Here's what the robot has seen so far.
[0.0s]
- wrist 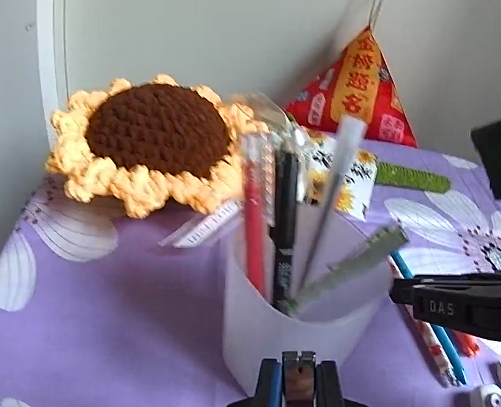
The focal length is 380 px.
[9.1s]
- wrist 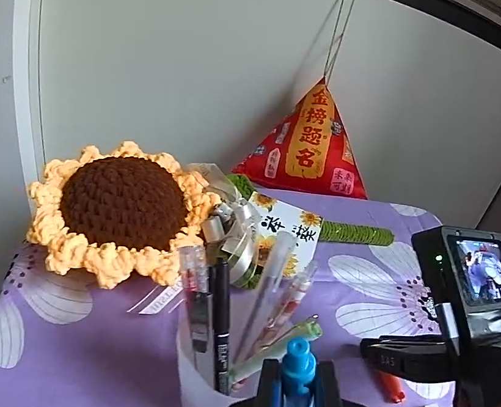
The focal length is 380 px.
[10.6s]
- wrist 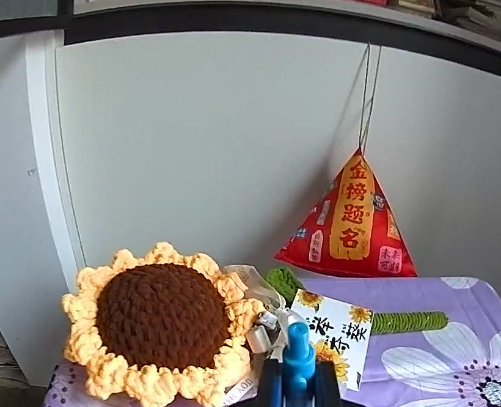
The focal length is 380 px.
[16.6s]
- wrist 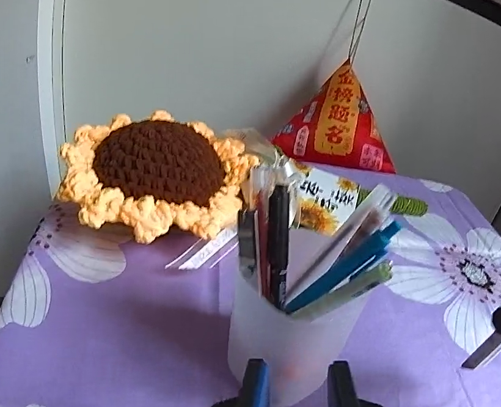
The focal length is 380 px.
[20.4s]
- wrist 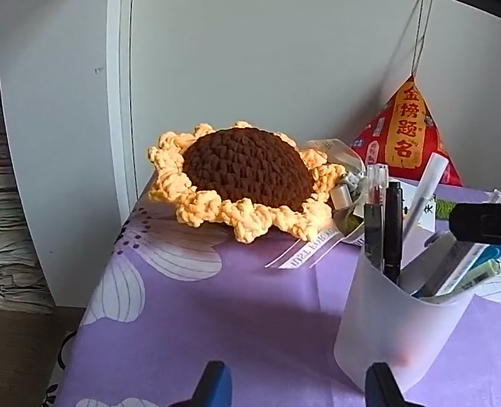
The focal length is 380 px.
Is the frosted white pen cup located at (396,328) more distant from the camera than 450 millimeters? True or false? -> False
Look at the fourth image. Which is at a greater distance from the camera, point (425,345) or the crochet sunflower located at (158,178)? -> The crochet sunflower located at (158,178)
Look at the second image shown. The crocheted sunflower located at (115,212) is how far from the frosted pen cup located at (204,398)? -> Approx. 200 millimeters
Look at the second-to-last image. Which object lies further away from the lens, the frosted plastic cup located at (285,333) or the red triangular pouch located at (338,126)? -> The red triangular pouch
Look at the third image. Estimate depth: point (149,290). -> Approx. 332 millimeters
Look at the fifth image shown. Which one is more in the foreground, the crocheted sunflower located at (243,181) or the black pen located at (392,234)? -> The black pen
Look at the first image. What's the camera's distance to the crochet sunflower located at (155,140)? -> Approx. 296 millimeters
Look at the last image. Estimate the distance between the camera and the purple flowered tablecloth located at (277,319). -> Approx. 279 millimeters
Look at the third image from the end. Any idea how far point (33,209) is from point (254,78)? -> Approx. 423 millimeters
